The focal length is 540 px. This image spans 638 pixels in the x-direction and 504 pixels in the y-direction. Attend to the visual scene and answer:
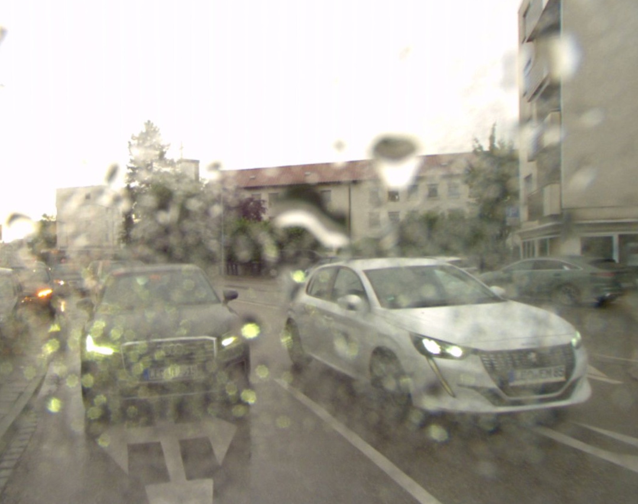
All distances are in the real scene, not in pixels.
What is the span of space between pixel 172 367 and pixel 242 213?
1882 inches

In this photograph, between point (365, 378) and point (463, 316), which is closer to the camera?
point (463, 316)

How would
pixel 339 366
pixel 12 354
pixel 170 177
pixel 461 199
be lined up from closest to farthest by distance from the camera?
pixel 339 366 → pixel 12 354 → pixel 170 177 → pixel 461 199

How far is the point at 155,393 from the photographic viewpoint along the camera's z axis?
178 inches

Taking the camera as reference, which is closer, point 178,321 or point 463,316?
point 463,316

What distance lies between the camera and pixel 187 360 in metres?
4.94

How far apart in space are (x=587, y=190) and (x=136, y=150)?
47.9 m

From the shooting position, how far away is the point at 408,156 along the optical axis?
2480 inches

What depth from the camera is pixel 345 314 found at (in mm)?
5672

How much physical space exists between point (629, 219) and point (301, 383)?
63.5 feet

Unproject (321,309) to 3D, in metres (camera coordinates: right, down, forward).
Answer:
(-0.07, 0.70, 6.73)

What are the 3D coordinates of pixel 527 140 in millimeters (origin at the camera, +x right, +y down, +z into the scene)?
(9953, -5615, 30859)

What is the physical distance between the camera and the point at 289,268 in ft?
125

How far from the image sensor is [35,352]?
9238 mm

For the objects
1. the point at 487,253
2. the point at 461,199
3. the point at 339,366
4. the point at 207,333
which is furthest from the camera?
the point at 461,199

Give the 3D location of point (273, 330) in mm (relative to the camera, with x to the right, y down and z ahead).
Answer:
(-1126, 1704, 11673)

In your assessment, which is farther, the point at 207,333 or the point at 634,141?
the point at 634,141

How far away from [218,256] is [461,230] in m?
18.6

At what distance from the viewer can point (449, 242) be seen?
3939 centimetres

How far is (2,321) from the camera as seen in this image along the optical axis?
7.88 m

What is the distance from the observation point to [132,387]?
15.3 feet

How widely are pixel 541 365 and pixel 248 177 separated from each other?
59.4 m

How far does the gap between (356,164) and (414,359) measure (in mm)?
58839
